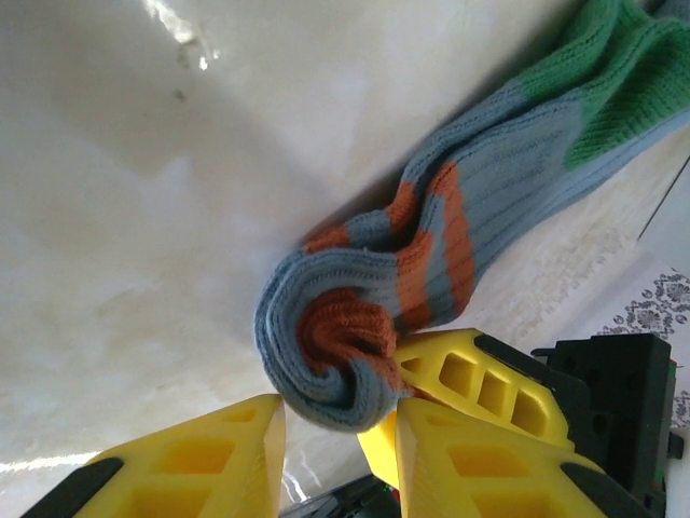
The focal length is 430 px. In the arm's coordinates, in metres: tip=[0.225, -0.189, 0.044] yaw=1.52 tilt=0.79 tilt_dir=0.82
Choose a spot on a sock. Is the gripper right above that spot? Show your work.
Sock: pixel (394, 272)
Spot straight below the gripper: (322, 391)
Gap right in the image ≈ 0.030 m
Gap up in the image ≈ 0.010 m
Image right, in the arm's axes = (cos(yaw), sin(yaw)) = (cos(1.52), sin(1.52)) = (0.051, 0.999)
Image up, in the arm's axes = (-sin(yaw), cos(yaw)) = (-0.999, 0.051)
Move = gap right × image right + gap up × image up = 0.030 × (0.051, 0.999) + 0.010 × (-0.999, 0.051) = (-0.008, 0.030) m
Target = tip + move = (0.225, -0.189) + (-0.008, 0.030) = (0.217, -0.159) m
Distance to move = √((-0.008)² + 0.030²) = 0.031 m
Lined up (within 0.02 m)? 0.031 ≥ 0.02, so no
